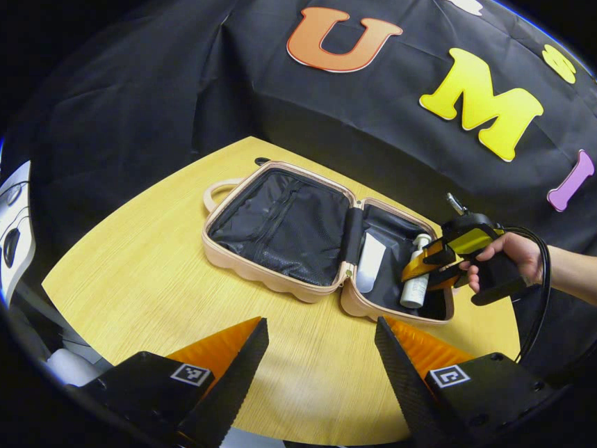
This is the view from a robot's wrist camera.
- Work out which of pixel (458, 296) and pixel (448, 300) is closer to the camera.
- Pixel (448, 300)
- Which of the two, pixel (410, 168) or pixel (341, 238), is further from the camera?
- Pixel (410, 168)
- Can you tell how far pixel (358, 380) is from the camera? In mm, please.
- 226 millimetres
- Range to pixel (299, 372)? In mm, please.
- 220 millimetres
